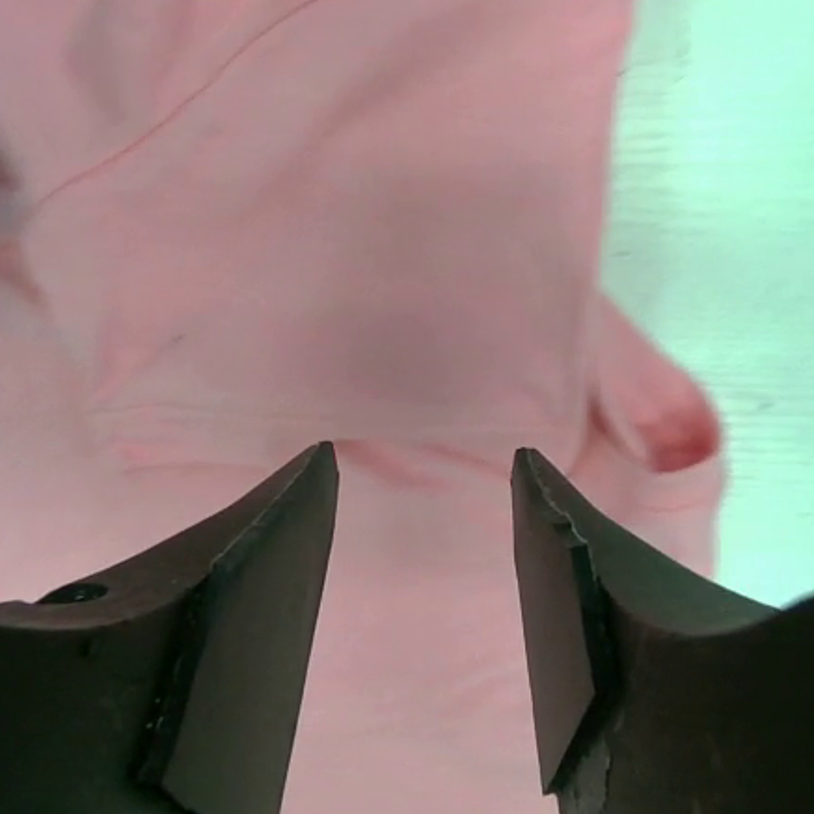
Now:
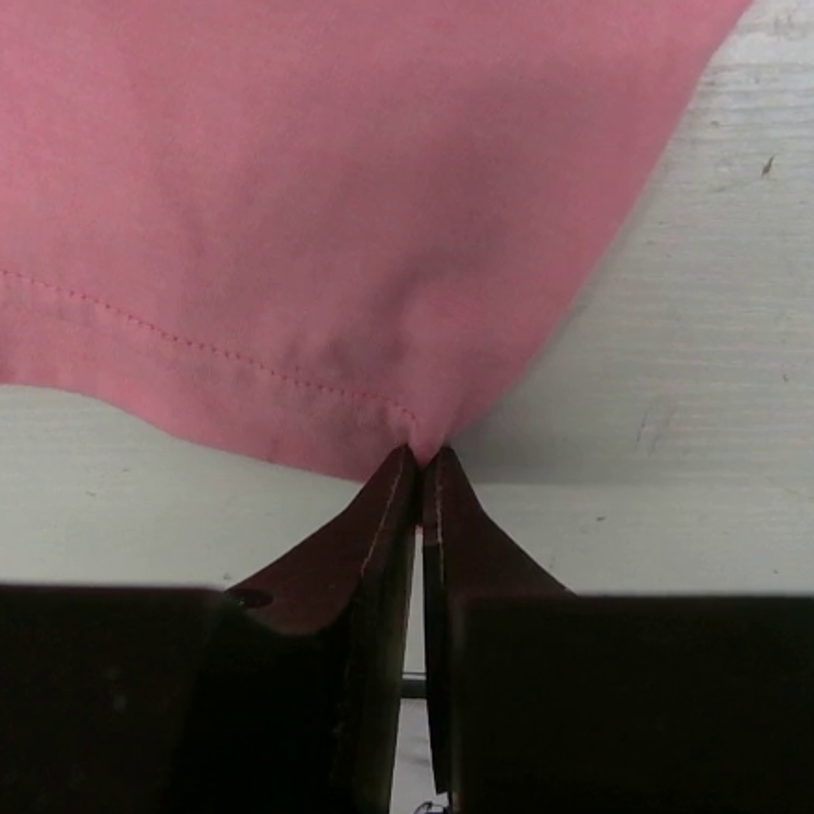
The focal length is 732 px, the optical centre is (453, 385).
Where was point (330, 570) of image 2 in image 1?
on the gripper
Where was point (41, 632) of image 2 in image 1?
on the gripper
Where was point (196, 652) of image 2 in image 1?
on the gripper
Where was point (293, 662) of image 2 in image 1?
on the gripper
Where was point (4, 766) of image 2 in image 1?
on the gripper
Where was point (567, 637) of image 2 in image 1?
on the gripper
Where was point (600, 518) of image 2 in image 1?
out of view
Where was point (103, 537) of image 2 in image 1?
out of view
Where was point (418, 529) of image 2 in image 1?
on the gripper
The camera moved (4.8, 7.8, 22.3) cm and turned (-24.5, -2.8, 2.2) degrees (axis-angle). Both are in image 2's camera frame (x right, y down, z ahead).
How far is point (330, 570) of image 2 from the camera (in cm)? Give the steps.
Match in image 1: it moves with the camera, so can't triangulate
Depth by eye ≈ 8.6 cm
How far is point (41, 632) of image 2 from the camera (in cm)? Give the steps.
Match in image 1: it moves with the camera, so can't triangulate
Depth by eye ≈ 3.3 cm
